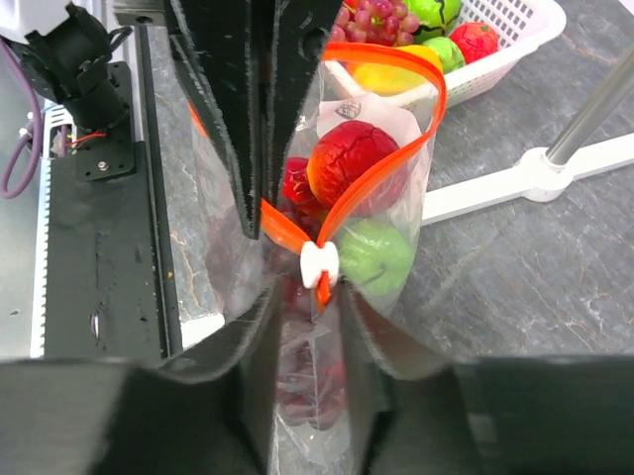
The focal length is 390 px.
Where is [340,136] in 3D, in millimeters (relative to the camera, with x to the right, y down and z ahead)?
(15, -61, 231)

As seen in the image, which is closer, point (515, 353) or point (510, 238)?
point (515, 353)

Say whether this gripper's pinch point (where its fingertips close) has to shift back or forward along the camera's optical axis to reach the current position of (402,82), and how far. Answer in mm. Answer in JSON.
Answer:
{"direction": "forward", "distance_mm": 227}

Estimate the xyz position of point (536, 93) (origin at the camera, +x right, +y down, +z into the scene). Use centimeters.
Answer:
(29.2, -19.2, 50.6)

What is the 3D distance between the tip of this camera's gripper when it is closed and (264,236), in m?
0.04

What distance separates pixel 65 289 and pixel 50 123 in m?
0.25

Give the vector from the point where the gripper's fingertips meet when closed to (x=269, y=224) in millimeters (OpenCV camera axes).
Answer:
(-16, -26, 3)

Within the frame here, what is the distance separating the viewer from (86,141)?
481mm

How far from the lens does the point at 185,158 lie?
48.0 cm

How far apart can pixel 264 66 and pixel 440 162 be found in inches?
15.22

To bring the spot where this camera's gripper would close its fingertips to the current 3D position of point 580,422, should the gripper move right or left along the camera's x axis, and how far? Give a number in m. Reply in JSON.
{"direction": "right", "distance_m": 0.023}

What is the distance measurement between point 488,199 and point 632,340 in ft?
0.62

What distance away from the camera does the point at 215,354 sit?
0.267 feet

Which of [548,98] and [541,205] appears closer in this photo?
[541,205]

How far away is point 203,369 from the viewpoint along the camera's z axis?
7.1 centimetres

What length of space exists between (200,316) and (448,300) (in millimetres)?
252

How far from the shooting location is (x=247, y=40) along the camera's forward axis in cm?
10.5

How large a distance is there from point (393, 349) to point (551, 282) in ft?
1.26

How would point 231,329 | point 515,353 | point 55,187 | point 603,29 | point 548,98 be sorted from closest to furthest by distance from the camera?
point 231,329, point 515,353, point 55,187, point 548,98, point 603,29

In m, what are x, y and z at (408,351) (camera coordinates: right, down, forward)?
(0.020, 0.024, 0.083)

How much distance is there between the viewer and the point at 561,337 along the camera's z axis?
1.216ft

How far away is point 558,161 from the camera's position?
398mm

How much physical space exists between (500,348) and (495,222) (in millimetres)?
139

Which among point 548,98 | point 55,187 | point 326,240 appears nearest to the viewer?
point 326,240

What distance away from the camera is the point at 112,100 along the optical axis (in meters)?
0.47

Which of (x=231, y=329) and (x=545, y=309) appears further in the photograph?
(x=545, y=309)

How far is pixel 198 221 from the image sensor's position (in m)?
0.44
